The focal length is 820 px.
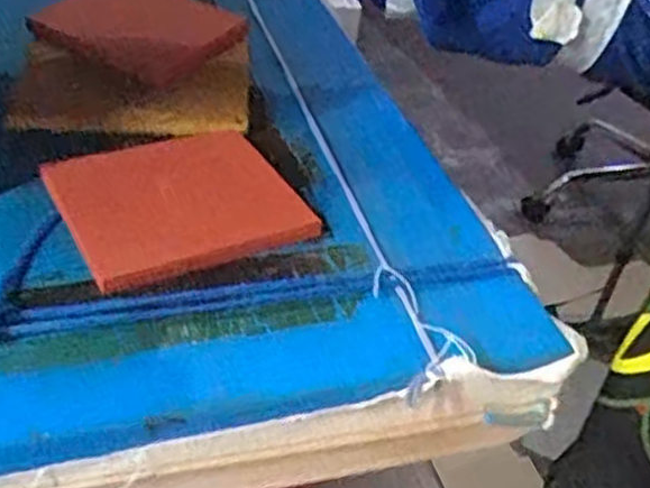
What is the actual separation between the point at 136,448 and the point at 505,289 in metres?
0.152

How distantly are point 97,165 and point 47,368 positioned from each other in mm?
106

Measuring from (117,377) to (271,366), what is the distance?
52 mm

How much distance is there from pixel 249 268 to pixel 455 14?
0.525 feet

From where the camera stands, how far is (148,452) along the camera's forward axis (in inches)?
10.24

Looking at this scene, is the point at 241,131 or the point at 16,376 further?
the point at 241,131

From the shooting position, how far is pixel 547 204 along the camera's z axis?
2226mm

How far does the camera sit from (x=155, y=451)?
0.260 m

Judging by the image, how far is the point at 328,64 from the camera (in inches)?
17.22

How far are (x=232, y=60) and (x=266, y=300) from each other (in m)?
0.166

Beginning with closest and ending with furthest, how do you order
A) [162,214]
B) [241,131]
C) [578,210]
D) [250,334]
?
[250,334], [162,214], [241,131], [578,210]

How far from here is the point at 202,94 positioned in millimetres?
390

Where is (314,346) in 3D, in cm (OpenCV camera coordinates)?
(-0.4, 3.6, 28.8)

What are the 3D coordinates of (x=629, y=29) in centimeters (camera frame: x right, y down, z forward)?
(13.4, -9.5, 38.3)

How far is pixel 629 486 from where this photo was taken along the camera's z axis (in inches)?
12.46

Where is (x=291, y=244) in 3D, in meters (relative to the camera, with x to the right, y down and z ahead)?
(-0.014, 0.000, 0.325)

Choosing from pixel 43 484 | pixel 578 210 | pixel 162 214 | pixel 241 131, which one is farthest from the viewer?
pixel 578 210

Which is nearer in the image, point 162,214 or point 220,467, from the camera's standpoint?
point 220,467

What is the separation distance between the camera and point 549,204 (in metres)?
2.225

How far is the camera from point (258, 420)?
0.877 ft

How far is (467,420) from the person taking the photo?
301 millimetres

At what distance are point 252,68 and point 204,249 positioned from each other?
141mm

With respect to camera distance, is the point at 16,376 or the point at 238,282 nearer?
the point at 16,376
